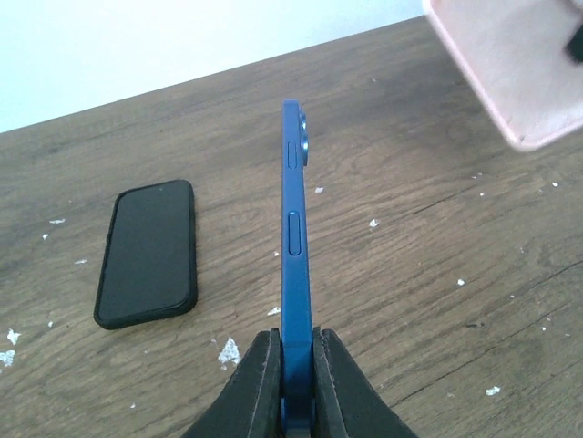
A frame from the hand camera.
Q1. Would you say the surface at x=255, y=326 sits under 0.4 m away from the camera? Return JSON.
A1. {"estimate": true}

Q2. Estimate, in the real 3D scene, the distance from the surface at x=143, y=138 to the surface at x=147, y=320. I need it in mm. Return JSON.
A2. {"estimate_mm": 268}

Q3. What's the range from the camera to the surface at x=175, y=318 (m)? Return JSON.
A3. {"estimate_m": 0.266}

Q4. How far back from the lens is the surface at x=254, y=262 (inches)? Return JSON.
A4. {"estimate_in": 11.7}

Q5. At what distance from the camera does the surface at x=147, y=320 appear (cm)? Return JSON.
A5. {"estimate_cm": 26.2}

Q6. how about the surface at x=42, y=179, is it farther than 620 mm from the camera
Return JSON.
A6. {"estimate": false}

